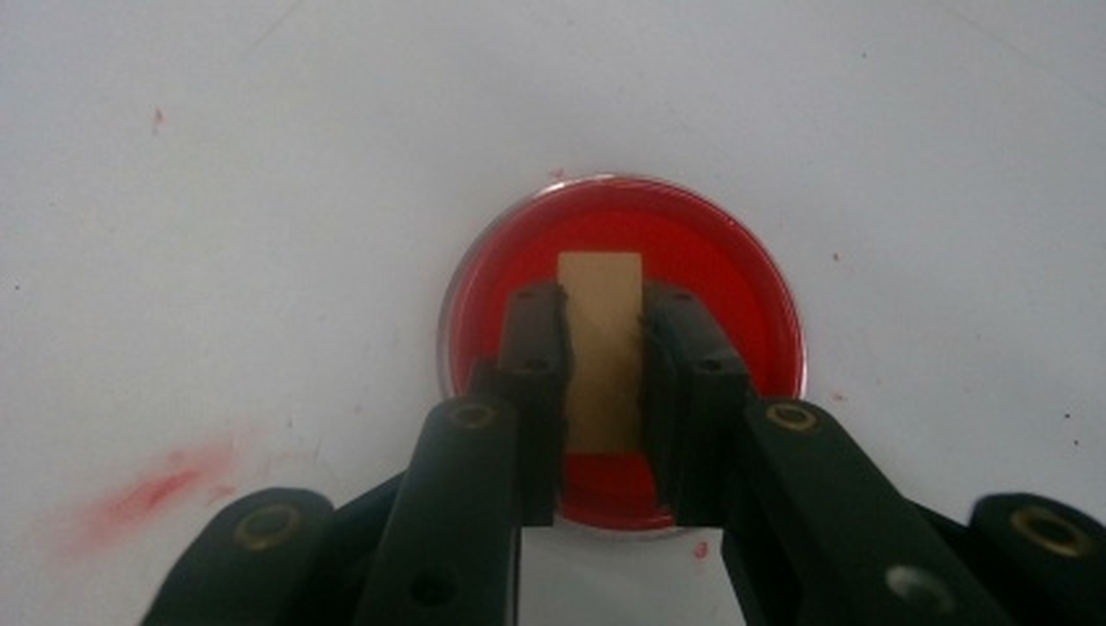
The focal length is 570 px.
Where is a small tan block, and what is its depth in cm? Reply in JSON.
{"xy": [601, 353], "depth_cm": 9.9}
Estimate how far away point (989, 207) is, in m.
0.150
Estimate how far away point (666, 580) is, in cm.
12.4
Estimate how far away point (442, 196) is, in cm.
14.0
